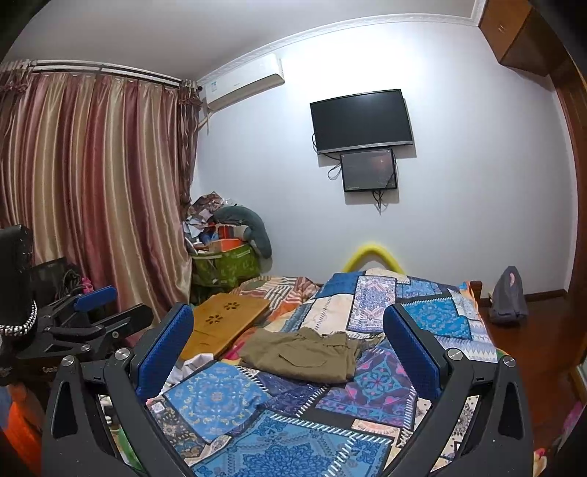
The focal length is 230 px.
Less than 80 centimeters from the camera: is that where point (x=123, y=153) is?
No

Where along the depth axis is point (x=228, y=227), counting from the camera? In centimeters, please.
195 centimeters

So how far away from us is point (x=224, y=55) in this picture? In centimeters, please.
166 centimeters

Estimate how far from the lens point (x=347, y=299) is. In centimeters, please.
86 centimeters

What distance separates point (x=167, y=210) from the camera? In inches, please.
71 inches

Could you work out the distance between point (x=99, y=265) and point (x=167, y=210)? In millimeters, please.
793 millimeters

